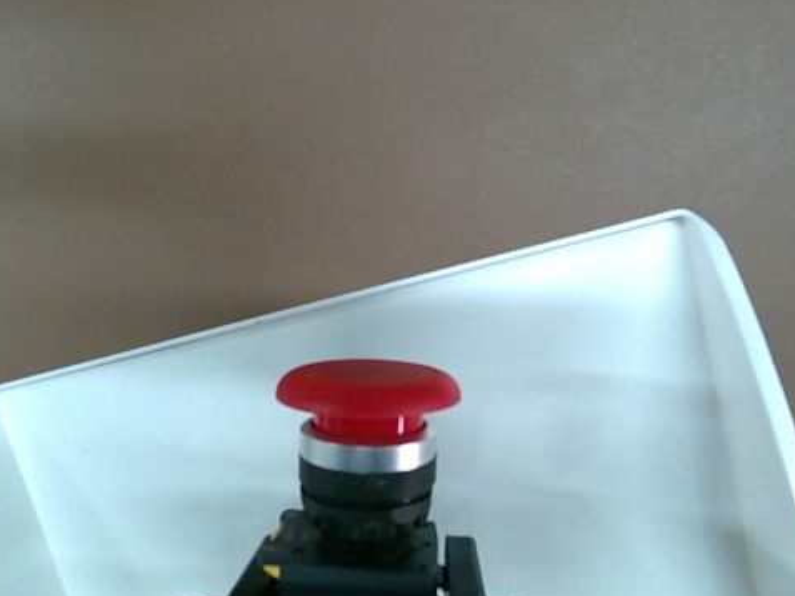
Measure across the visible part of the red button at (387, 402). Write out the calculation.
Real size ≈ 4.0 cm
Opposite edges: (282, 402), (457, 402)
Size in pixels = 457 - 282 = 175 px
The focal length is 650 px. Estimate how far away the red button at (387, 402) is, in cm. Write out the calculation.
Distance = focal length · real size / size in pixels = 650 · 4.0 / 175 = 14.9 cm
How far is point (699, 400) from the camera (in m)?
0.20
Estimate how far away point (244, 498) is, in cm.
24.6
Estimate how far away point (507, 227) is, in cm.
34.0
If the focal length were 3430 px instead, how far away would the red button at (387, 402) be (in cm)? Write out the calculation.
Distance = focal length · real size / size in pixels = 3430 · 4.0 / 175 = 78.4 cm
